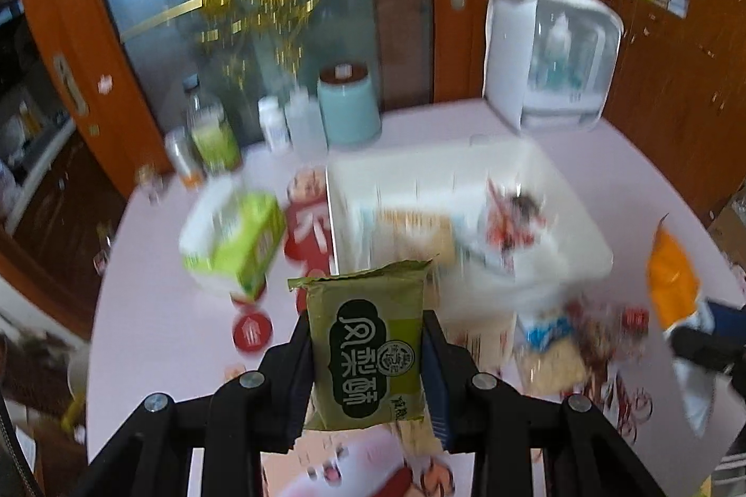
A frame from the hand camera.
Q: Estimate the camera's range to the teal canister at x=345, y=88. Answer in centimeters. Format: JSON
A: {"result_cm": 51}
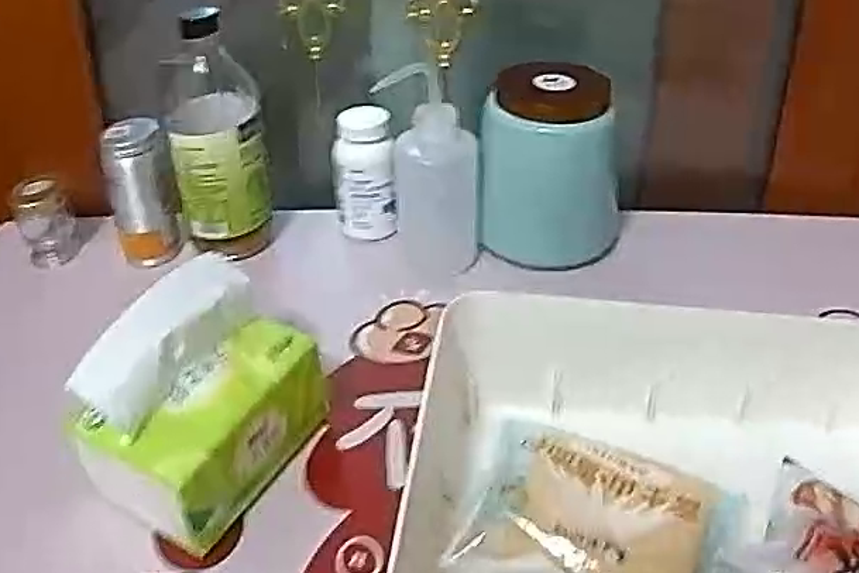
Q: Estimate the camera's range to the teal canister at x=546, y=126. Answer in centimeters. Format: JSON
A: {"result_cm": 60}
